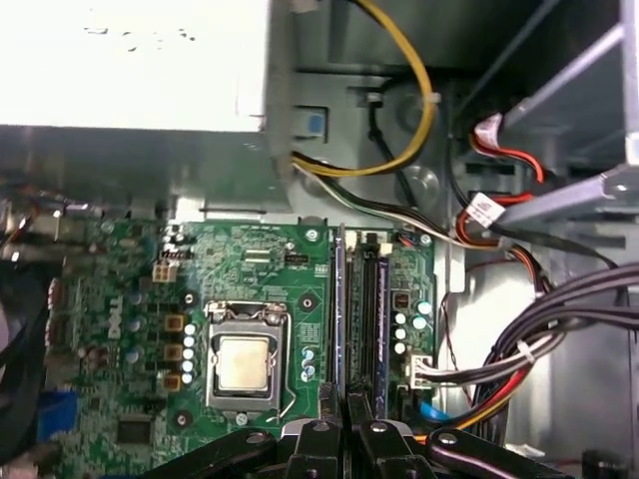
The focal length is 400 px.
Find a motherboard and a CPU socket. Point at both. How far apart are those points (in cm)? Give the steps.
Motherboard: at (192, 334), depth ≈ 24.8 cm
CPU socket: at (250, 341), depth ≈ 24.3 cm
Offset in the image plane ≈ 3.7 cm
Depth offset = 24.8 - 24.3 = 0.5 cm
Total distance = √(offset in the image plane² + depth offset²) = √(3.7² + 0.5²) = 3.7 cm
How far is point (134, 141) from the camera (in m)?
0.126
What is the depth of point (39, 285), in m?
0.194
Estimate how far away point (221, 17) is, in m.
0.117
